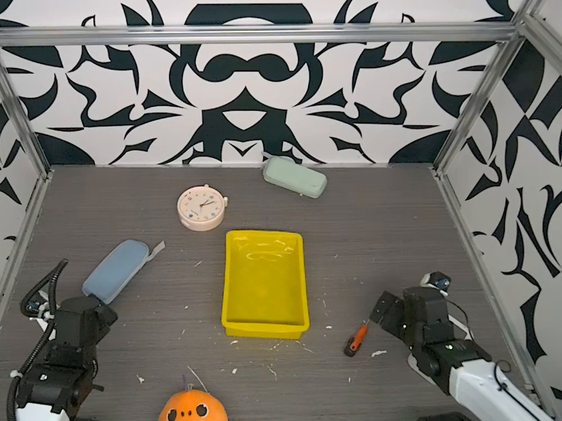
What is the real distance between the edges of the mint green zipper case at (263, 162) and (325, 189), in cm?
19.6
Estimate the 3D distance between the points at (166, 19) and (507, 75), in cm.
82.3
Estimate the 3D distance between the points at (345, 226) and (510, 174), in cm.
39.7
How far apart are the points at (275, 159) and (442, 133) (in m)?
0.475
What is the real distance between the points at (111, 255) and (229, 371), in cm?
39.8
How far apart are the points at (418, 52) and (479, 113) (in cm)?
25.9
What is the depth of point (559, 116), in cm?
84.6
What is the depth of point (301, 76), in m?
1.061
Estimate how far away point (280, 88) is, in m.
1.091
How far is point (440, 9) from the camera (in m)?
0.934
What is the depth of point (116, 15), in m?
0.942
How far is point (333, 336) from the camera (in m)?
0.911
